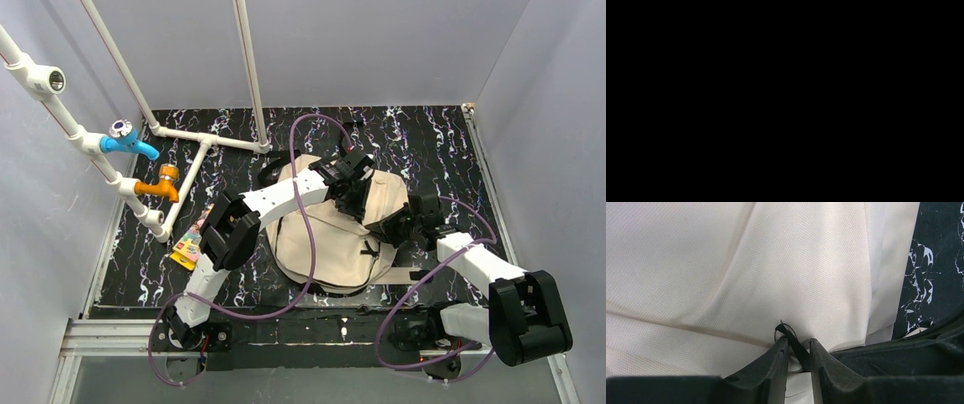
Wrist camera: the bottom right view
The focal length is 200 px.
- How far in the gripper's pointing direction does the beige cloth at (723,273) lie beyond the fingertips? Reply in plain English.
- 1.0 centimeters from the fingertips.
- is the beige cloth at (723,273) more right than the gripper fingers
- no
